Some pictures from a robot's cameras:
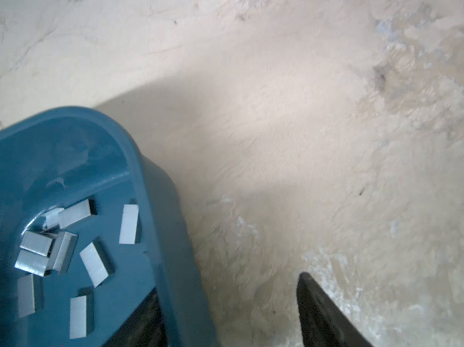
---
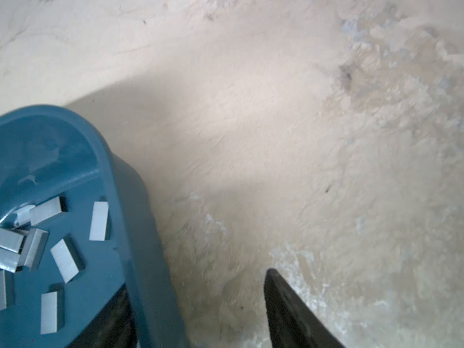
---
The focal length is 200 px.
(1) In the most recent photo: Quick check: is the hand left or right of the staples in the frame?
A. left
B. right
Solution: B
